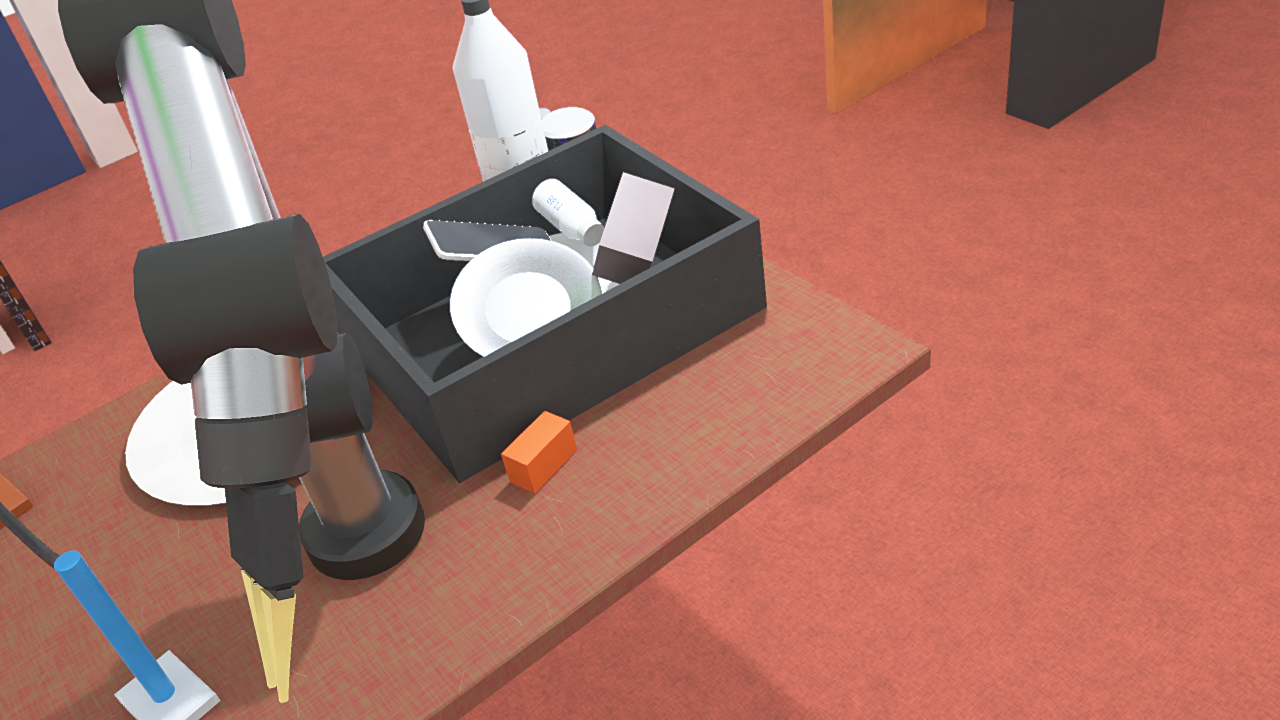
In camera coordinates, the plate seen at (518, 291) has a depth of 1.24 m.
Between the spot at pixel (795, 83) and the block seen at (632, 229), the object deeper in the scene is the spot at pixel (795, 83).
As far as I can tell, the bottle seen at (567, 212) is 1.31 m from the camera.
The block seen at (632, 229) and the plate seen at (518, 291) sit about 0.15 m from each other.
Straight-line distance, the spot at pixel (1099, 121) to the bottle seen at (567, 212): 2.15 m.
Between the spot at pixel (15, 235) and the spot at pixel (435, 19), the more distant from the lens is the spot at pixel (435, 19).
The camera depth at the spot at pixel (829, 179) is 2.95 m.
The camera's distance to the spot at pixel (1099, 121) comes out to 2.98 m.
